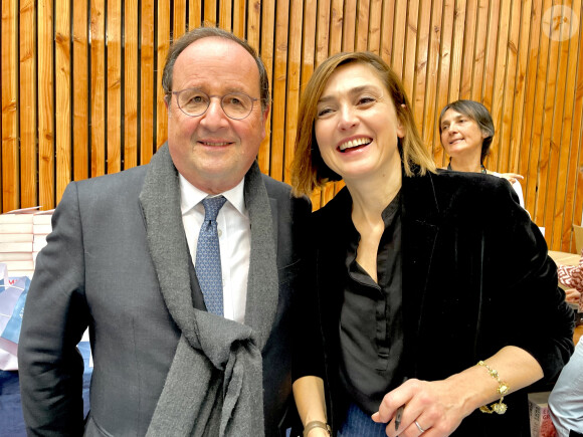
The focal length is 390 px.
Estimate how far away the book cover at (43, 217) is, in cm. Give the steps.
Opposite edges: (33, 217), (51, 217)
Actual span: about 13.1 cm
Apparent span = 51 - 33 = 18 px
Distance from the camera = focal length * actual span / apparent span = 390 * 13.1 / 18 = 283.8 cm
